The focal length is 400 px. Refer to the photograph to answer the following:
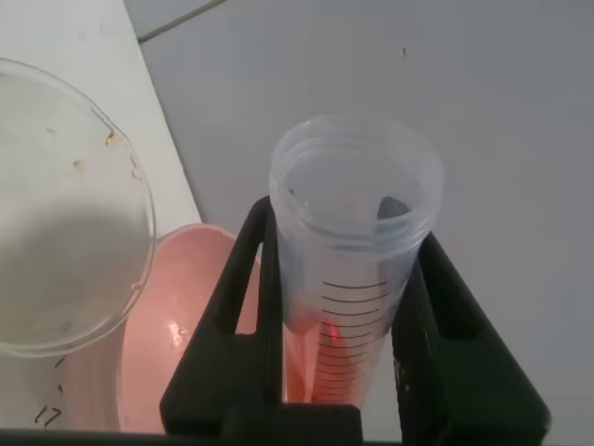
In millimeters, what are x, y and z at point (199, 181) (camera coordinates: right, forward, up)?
(-82, 340, 35)

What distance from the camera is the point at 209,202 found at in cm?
34.3

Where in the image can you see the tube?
(348, 274)

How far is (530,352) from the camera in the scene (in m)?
0.297

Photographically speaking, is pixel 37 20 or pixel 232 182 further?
pixel 232 182

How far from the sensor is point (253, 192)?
327 millimetres

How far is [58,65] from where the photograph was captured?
252 millimetres

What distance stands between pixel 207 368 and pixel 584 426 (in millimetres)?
356

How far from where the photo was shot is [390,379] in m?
0.342

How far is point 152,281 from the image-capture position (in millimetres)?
240

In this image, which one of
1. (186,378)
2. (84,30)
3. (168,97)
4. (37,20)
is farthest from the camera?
(168,97)

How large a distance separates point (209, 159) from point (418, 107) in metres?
0.167

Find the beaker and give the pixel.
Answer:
[5, 211]

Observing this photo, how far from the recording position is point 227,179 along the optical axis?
0.332m

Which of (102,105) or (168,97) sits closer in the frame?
(102,105)

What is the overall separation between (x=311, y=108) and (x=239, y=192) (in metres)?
0.090

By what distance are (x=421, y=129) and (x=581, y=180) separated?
0.105 m

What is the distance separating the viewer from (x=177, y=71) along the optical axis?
1.043 ft

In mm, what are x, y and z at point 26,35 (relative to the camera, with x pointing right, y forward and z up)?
(-159, 236, 110)
